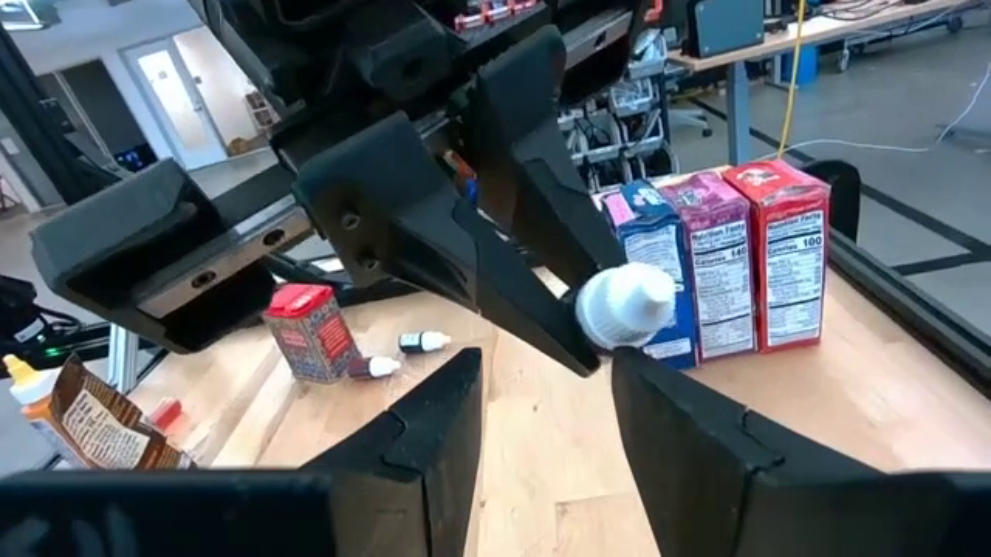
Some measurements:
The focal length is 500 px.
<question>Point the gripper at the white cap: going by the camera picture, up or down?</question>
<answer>Camera frame says up.</answer>
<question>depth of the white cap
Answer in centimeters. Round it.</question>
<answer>Maybe 10 cm.</answer>
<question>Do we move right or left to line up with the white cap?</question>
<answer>Going by the photo, right.</answer>
